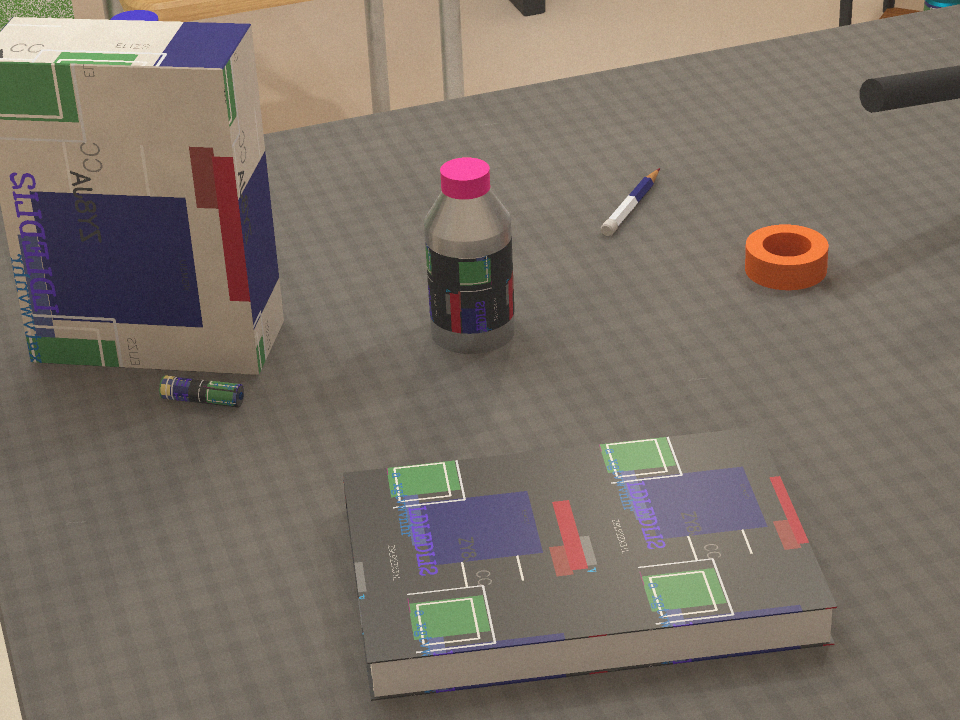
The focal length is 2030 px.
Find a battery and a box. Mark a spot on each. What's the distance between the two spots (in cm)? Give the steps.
Battery: pixel (201, 391), depth ~ 122.9 cm
Box: pixel (138, 194), depth ~ 120.4 cm
Gap across the image ~ 12.2 cm
Depth gap = 122.9 - 120.4 = 2.5 cm
Total distance = sqrt(gap across the image**2 + depth gap**2) = sqrt(12.2**2 + 2.5**2) = 12.5 cm
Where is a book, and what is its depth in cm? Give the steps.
Pixel: (579, 563)
Edges: (356, 586), (804, 532)
Apparent size = sqrt((804 - 356)**2 + (586 - 532)**2) = 451 px
Real size ~ 23.6 cm
Depth = focal length * real size / apparent size = 2030 * 23.6 / 451 = 106.2 cm
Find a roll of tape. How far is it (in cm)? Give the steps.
Pixel: (786, 257)
Edges: (745, 257), (827, 257)
Apparent size = 827 - 745 = 82 px
Real size ~ 5.3 cm
Depth = focal length * real size / apparent size = 2030 * 5.3 / 82 = 131.2 cm
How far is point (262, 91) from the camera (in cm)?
333.1
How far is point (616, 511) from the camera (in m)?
1.089
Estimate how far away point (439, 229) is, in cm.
123.5
